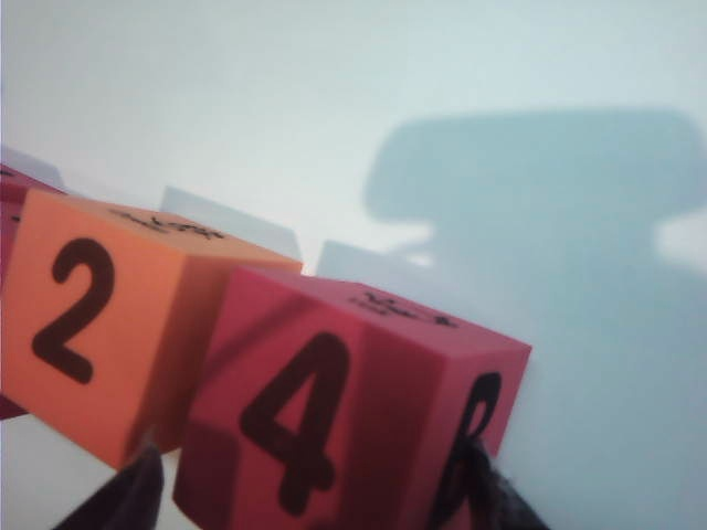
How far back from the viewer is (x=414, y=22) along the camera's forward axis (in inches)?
5.43

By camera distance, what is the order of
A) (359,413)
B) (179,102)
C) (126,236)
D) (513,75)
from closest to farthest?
(359,413) < (126,236) < (513,75) < (179,102)

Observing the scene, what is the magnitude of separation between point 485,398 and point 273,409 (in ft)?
0.13

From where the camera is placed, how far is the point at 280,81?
0.15 m

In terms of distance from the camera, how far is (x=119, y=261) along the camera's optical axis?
107mm

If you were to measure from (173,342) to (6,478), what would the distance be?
5.68 inches

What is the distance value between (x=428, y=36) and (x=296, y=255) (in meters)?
0.07

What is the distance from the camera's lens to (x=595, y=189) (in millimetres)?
119

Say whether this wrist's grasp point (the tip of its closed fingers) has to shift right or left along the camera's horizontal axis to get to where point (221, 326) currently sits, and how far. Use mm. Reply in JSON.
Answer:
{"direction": "left", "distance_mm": 19}

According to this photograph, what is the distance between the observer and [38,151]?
19.3 cm

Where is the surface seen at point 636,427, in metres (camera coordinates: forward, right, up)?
(0.114, 0.062, -0.037)

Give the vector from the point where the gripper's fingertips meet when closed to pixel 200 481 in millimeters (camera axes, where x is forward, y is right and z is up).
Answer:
(3, -22, -5)

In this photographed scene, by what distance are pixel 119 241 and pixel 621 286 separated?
0.11 metres

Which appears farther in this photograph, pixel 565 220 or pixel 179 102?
pixel 179 102

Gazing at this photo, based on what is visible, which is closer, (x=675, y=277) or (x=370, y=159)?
(x=675, y=277)

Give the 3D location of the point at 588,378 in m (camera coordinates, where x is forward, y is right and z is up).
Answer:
(0.118, 0.053, -0.027)

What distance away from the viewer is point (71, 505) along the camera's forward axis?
0.18 meters

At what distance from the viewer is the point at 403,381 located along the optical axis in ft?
0.26

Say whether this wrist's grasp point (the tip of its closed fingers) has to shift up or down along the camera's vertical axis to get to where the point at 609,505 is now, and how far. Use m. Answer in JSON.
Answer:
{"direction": "down", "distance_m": 0.018}

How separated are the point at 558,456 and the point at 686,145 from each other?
0.253ft

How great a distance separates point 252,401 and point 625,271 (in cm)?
8.8

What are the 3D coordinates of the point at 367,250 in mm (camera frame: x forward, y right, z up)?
(140, 2, 4)

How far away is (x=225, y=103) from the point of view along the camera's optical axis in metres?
0.16

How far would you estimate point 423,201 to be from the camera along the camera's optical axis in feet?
0.44

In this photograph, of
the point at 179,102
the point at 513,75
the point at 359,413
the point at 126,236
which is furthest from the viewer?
the point at 179,102

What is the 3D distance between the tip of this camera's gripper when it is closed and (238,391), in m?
0.02

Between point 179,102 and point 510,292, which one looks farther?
point 179,102
